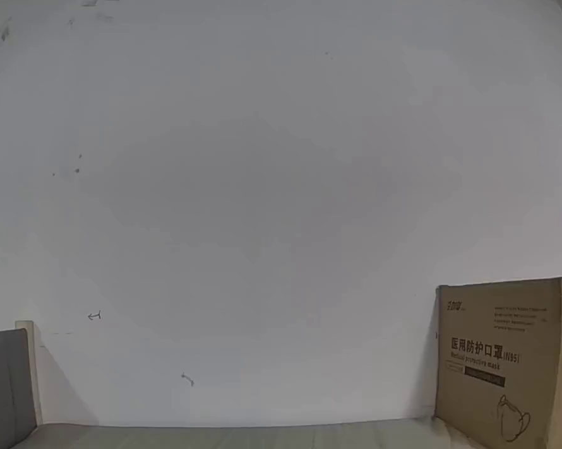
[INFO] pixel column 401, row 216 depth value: 1.30 m.
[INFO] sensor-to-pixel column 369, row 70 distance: 1.43 m.
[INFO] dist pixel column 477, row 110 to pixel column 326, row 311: 1.13 m.
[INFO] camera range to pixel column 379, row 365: 1.17 m.
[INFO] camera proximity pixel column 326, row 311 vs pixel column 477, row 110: Pixel column 326, row 311.
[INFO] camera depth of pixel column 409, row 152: 1.36 m.
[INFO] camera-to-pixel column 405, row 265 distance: 1.27 m.
